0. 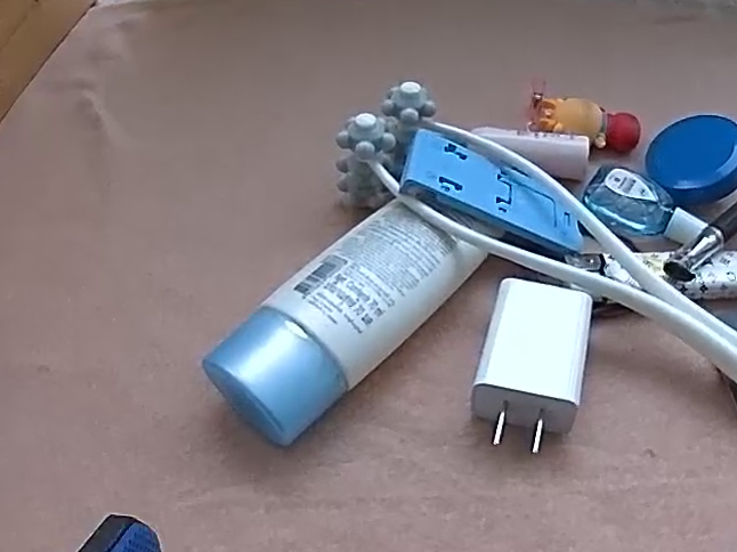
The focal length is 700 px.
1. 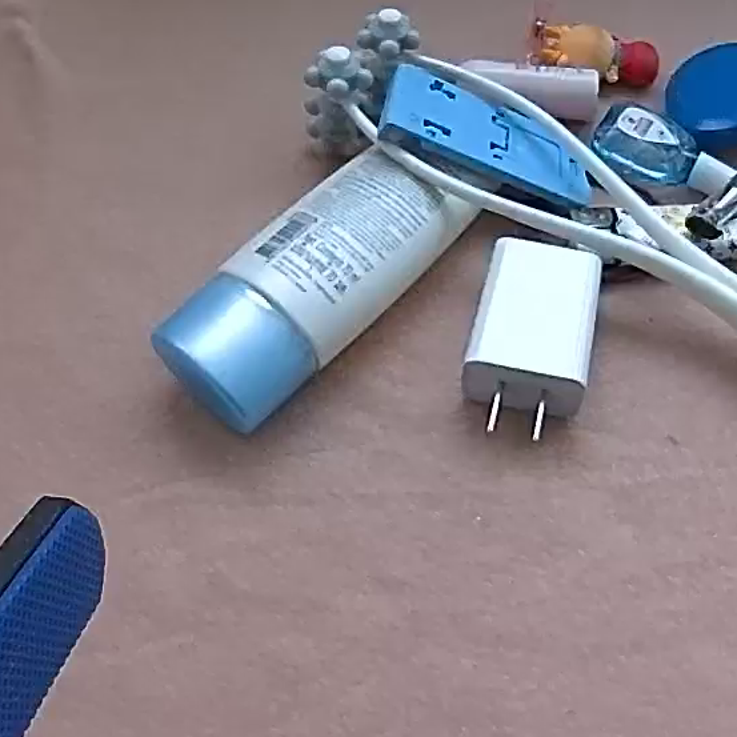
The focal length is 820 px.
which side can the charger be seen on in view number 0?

right

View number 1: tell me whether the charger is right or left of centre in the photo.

right

